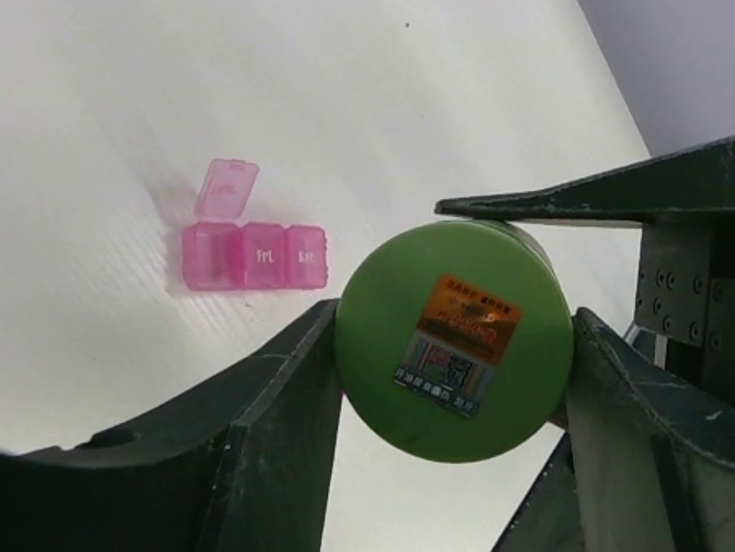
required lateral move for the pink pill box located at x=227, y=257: Left.
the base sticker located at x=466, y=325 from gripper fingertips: 2.4 cm.
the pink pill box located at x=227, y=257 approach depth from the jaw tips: 14.8 cm.
